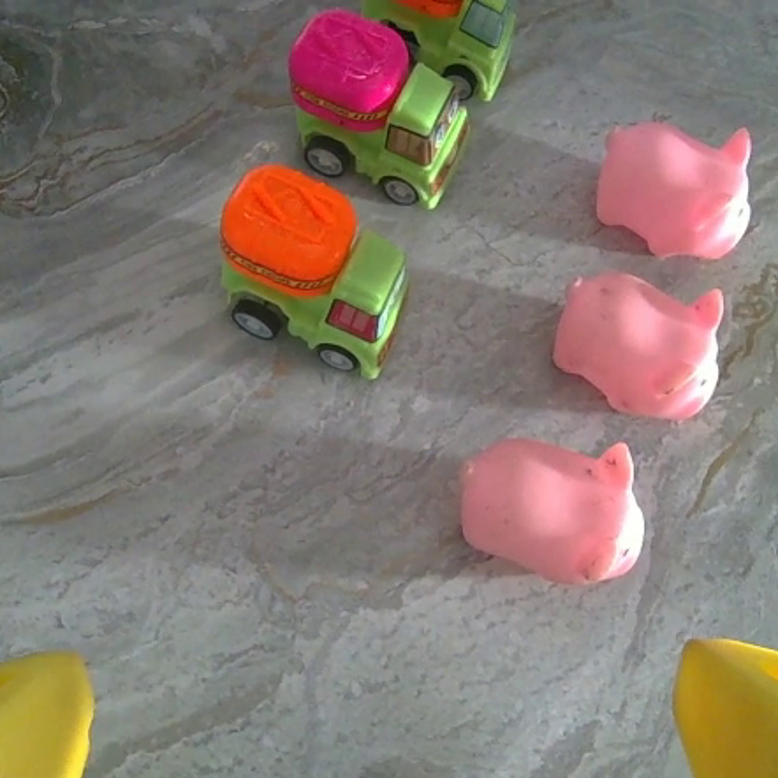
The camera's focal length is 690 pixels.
> Fingertips to the rounded pale-pink pig toy at x=646, y=347, what's the distance? A rough figure will do.
About 0.12 metres.
> Figure out whether the orange-topped truck at x=310, y=273 lies left or right of the hand.
Left.
> Given the gripper's current pointing direction, how far ahead of the fingertips is the magenta-topped truck at x=381, y=118? A rough figure will do.
About 0.13 metres.
> Is the closest approach of the TCP's axis to the magenta-topped truck at x=381, y=118 within 0.04 metres? Yes or no?
No.
> How far ahead of your fingertips is the pink pig at x=548, y=509, counting only the way the gripper faces? A rough figure will do.
About 0.06 metres.
